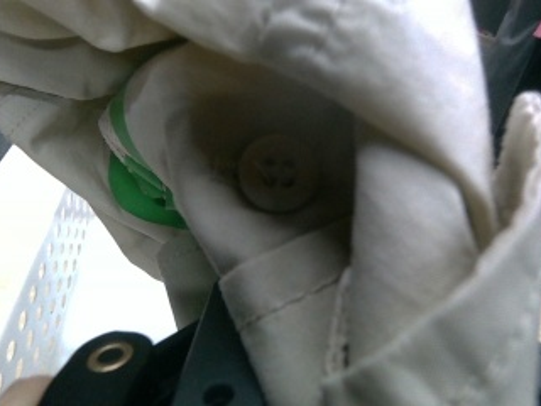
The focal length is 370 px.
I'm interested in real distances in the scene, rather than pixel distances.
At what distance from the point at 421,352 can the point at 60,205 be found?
213 mm

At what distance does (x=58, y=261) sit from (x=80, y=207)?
55 mm

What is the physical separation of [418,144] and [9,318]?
0.17m

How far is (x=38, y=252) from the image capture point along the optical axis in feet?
0.60

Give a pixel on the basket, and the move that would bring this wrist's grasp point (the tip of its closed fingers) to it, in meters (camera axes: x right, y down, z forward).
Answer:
(39,286), offset (-0.129, 0.034, 0.073)

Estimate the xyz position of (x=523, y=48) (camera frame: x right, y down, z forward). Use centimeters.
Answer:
(90.3, -55.3, 125.5)

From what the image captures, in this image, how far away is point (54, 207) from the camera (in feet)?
0.67

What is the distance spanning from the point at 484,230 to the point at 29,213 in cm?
32.5

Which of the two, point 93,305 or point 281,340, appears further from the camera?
point 93,305

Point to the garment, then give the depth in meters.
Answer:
(403, 254), 0.057 meters

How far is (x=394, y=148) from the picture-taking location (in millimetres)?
60

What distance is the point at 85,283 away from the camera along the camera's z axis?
10.15 inches

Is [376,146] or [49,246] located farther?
[49,246]

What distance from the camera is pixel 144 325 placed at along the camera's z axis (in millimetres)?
245

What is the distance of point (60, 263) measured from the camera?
0.22 metres

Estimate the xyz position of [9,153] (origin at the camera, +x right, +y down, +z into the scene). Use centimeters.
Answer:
(-23.7, -4.5, 34.4)

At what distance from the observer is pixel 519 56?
127.3cm

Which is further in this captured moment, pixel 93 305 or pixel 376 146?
pixel 93 305

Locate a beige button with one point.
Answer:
(279, 173)

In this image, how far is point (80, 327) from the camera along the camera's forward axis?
234 mm
